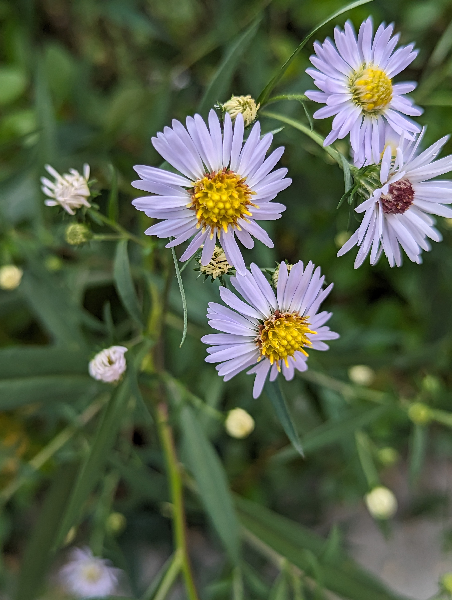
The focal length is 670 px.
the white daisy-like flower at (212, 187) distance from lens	10.8 cm
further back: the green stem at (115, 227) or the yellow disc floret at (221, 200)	the green stem
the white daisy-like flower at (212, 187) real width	2.5 cm
